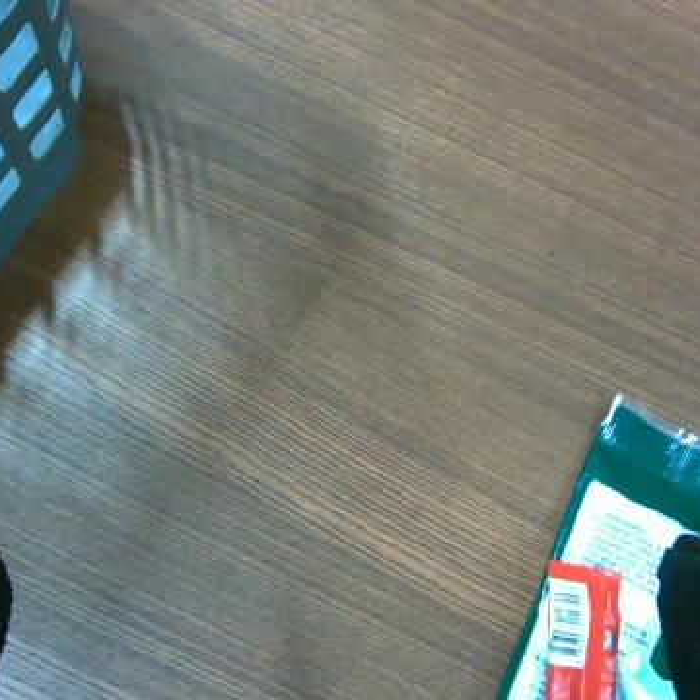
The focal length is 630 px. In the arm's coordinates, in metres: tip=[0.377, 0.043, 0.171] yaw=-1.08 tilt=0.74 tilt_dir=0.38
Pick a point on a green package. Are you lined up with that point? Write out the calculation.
Green package: at (667, 487)
Spot straight below the gripper: (288, 548)
Offset right in the image ~ 0.176 m
Offset up in the image ~ 0.028 m
Image right, in the arm's axes = (cos(yaw), sin(yaw)) = (cos(-1.08), sin(-1.08)) = (0.471, -0.882)
Image up, in the arm's axes = (-sin(yaw), cos(yaw)) = (0.882, 0.471)
Move = offset right * image right + offset up * image up = 0.176 * (0.471, -0.882) + 0.028 * (0.882, 0.471) = (0.108, -0.142) m
Target = tip + move = (0.377, 0.043) + (0.108, -0.142) = (0.485, -0.099) m
Length of the move = sqrt(0.108**2 + (-0.142)**2) = 0.178 m
Lined up (within 0.02 m)? 0.178 >= 0.02, so no
